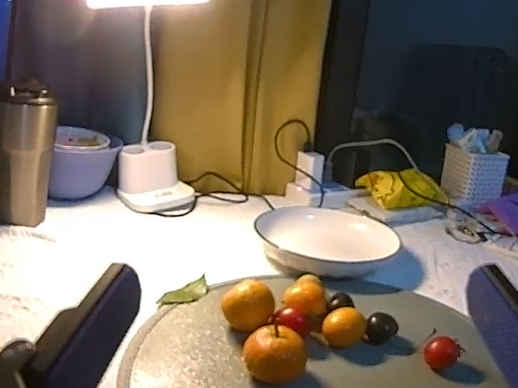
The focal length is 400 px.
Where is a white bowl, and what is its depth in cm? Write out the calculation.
Location: (308, 240)
Endpoints: (256, 232), (396, 252)
Apparent span = √((396 − 256)² + (252 − 232)²) = 141 px
Real span ≈ 17.1 cm
Distance = focal length × real span / apparent span = 400 × 17.1 / 141 = 48.5 cm
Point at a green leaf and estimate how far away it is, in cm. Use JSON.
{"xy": [190, 292], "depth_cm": 34.0}
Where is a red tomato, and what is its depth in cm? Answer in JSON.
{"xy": [441, 350], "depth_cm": 26.5}
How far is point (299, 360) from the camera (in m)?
0.24
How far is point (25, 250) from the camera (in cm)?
33.4
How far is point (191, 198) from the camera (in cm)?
56.3
